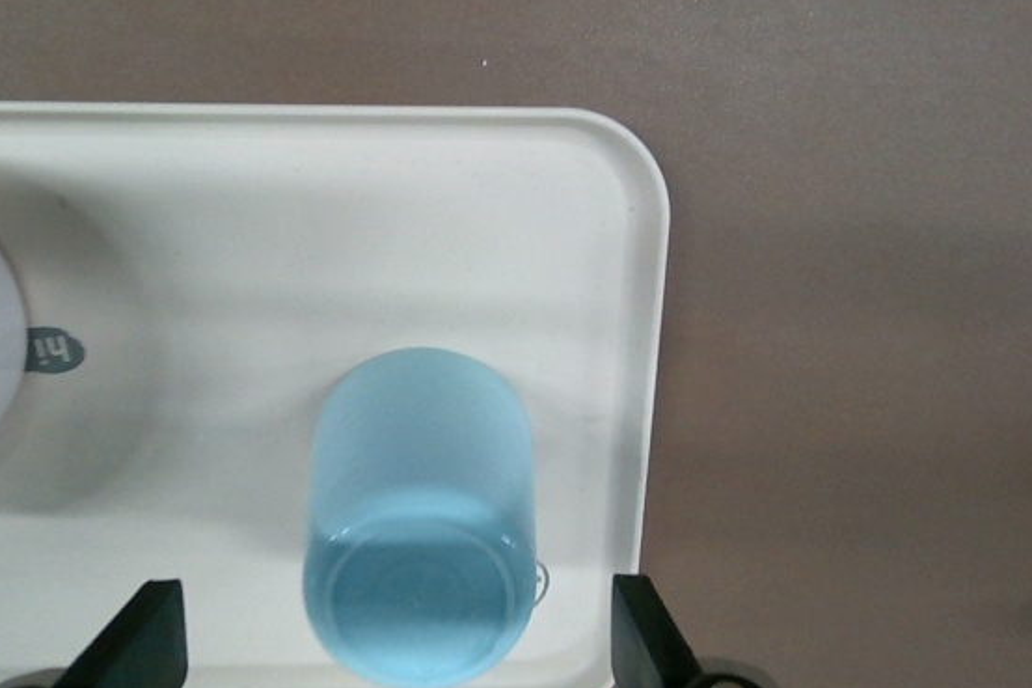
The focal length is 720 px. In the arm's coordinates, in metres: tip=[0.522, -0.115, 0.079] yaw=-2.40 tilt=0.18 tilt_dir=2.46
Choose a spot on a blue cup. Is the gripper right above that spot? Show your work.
Blue cup: at (420, 517)
Where the gripper would land: (401, 590)
Offset right in the image ≈ 0.004 m
Offset up in the image ≈ 0.018 m
Image right, in the arm's axes = (cos(yaw), sin(yaw)) = (cos(-2.40), sin(-2.40)) = (-0.737, -0.675)
Image up, in the arm's axes = (-sin(yaw), cos(yaw)) = (0.675, -0.737)
Move = offset right × image right + offset up × image up = 0.004 × (-0.737, -0.675) + 0.018 × (0.675, -0.737) = (0.009, -0.016) m
Goal = tip + move = (0.522, -0.115) + (0.009, -0.016) = (0.531, -0.131) m
Length of the move = √(0.009² + (-0.016)²) = 0.018 m
Lined up (within 0.02 m)? 0.018 < 0.02, so yes
